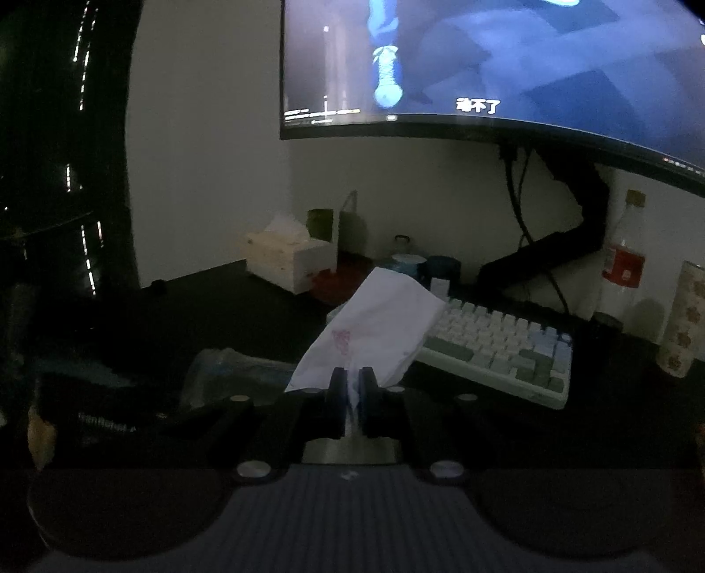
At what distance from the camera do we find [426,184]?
60.4 cm

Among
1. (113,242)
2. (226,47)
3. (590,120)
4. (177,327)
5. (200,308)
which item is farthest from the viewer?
(113,242)

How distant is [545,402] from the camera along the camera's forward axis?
280 millimetres

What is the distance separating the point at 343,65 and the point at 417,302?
360 millimetres

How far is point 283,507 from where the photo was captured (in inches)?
1.75

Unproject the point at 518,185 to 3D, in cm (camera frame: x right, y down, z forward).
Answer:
(29.6, -18.1, 49.3)

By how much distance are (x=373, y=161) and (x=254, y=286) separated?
357 mm

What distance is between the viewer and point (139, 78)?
0.817 metres

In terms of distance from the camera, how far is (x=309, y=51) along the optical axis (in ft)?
1.229

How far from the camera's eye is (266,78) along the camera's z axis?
2.355 feet

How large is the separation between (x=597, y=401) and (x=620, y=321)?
0.144m

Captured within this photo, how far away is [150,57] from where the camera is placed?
779mm

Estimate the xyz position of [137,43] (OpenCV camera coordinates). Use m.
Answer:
(-0.773, -0.910, 0.767)

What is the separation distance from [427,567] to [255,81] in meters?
0.949

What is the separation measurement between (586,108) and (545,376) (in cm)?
28.0

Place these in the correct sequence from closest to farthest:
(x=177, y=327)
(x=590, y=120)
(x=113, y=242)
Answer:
1. (x=590, y=120)
2. (x=177, y=327)
3. (x=113, y=242)

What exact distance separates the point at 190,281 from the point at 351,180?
1.312 ft

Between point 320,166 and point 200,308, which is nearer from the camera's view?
point 200,308

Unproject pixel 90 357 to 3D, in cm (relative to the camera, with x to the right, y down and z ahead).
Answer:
(-31.4, 8.2, 30.9)

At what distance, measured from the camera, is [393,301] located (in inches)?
6.30

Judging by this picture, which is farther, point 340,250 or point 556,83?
point 340,250

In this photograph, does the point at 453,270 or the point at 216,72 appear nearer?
the point at 453,270

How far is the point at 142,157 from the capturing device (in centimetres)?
92.3
